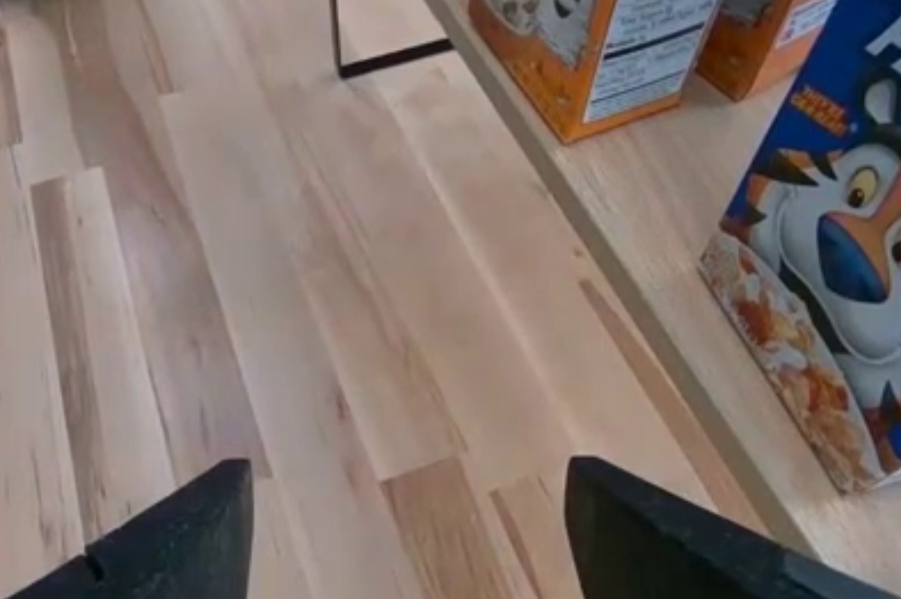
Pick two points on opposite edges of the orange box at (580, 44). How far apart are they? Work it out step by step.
Physical size ≈ 6.9 cm
Edge pixels: (488, 44), (700, 44)
Size in pixels = 700 − 488 = 212 px
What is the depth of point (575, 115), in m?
0.223
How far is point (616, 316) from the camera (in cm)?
37.6
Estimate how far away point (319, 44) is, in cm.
49.9
